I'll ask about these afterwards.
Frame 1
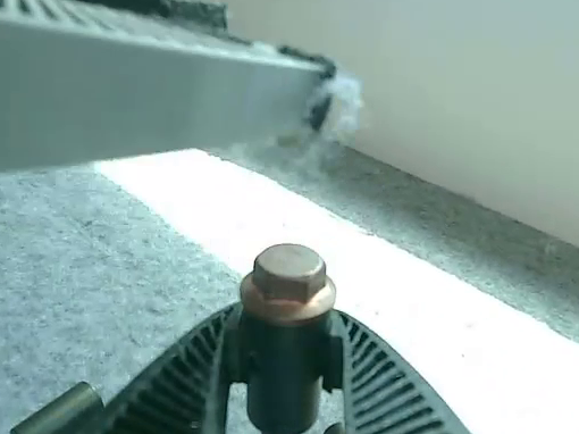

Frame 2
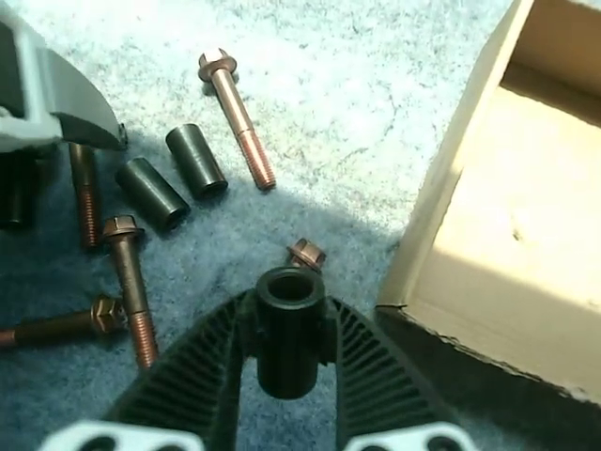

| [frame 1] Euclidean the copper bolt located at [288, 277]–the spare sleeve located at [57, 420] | 6.8 in |
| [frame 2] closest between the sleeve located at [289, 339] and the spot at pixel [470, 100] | The sleeve located at [289, 339] |
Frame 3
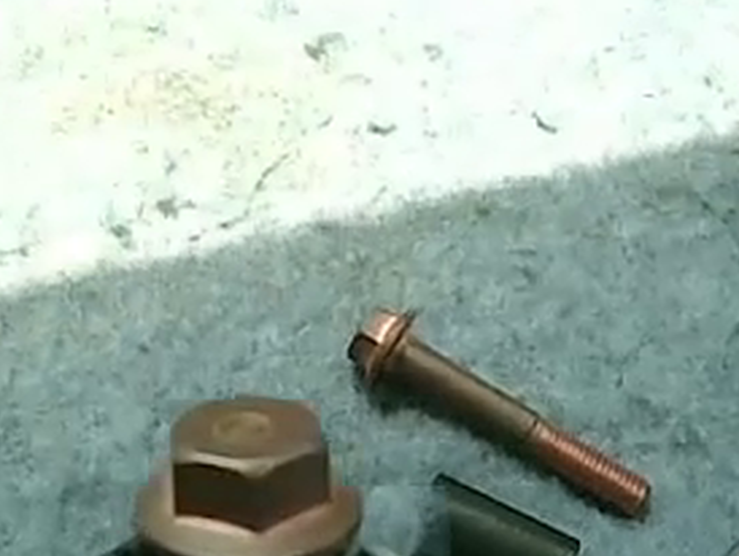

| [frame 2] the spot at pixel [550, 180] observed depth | 8.4 in |
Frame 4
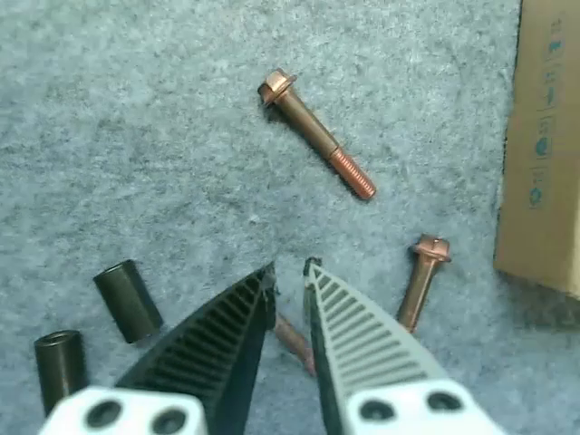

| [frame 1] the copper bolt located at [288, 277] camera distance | 4.1 in |
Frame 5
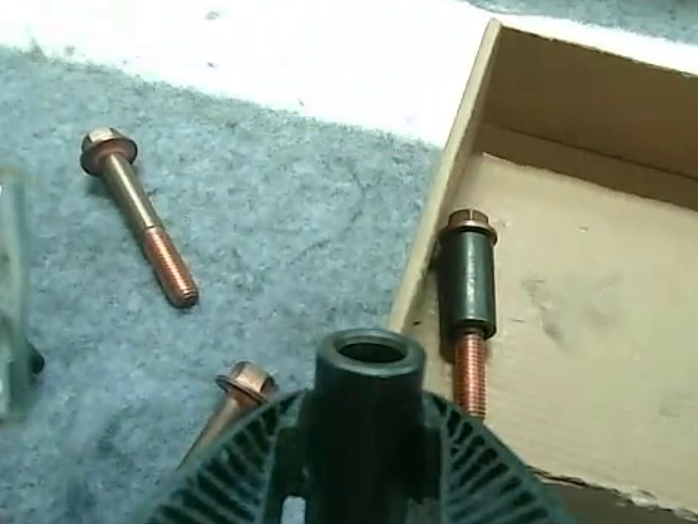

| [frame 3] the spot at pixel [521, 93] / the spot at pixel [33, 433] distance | 6.0 in |
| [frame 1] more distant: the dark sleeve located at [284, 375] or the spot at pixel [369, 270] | The spot at pixel [369, 270] |
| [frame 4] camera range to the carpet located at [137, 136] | 7.4 in |
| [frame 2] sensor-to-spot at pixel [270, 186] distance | 8.3 in |
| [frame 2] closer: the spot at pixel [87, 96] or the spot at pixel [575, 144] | The spot at pixel [87, 96] |
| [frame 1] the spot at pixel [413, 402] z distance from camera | 3.5 in |
